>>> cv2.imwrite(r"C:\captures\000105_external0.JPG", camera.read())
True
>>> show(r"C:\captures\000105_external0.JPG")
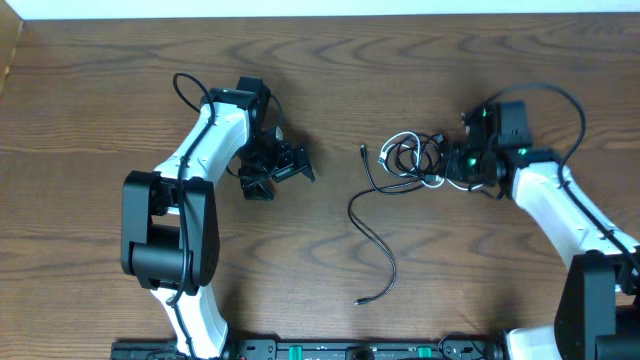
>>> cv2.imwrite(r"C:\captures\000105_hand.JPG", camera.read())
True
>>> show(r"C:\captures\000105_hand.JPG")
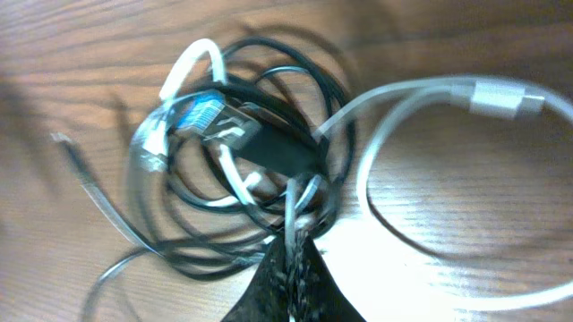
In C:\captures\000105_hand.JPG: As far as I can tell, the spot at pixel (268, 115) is 6 inches from the camera.
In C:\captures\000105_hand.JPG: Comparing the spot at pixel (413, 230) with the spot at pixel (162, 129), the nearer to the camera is the spot at pixel (413, 230).
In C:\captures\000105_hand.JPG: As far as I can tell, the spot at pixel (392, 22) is 5 inches from the camera.
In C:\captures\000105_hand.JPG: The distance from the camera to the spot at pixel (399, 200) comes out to 6 inches.
